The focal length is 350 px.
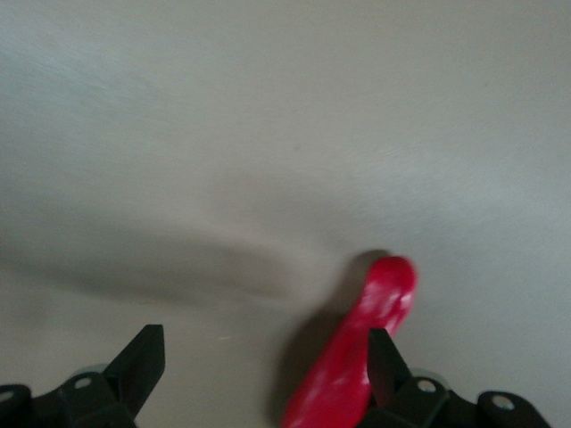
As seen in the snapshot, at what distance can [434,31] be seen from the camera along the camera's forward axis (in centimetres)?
19.1

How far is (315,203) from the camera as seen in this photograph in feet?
0.66

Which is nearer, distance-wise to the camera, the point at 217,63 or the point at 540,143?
the point at 217,63

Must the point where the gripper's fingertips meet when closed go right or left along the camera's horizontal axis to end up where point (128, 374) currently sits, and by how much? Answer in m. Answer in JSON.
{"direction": "left", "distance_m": 0.045}

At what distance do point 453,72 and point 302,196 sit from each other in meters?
0.11

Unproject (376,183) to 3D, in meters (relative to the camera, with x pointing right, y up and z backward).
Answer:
(0.051, 0.020, -0.202)

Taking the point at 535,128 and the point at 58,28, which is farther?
the point at 535,128

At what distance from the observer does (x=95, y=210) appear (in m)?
0.19

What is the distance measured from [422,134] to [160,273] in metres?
0.17

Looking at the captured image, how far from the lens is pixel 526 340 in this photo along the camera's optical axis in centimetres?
23.2

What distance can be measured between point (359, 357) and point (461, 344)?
0.09 metres

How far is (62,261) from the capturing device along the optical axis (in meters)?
0.19

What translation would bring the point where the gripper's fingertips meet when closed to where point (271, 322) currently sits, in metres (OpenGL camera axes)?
(0.000, -0.001, -0.046)

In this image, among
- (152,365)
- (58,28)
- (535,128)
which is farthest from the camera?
(535,128)

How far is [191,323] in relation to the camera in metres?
0.20

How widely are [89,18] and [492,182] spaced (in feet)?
0.79

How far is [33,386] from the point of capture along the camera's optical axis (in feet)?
0.65

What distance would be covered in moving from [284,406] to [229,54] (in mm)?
213

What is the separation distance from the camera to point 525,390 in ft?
0.78

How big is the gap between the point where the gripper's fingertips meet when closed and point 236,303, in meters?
0.05

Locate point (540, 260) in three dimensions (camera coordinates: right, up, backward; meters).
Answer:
(0.164, -0.028, -0.223)

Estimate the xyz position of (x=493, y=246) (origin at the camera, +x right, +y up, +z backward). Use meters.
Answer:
(0.130, -0.018, -0.218)

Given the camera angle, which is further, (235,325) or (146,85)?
(235,325)

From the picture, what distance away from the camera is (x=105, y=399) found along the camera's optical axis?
0.10 metres

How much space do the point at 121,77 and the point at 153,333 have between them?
0.13 metres

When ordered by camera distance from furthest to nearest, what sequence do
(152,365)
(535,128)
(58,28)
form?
(535,128), (58,28), (152,365)

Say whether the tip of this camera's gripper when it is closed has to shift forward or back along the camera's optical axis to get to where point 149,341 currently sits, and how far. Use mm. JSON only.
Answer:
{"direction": "back", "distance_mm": 29}
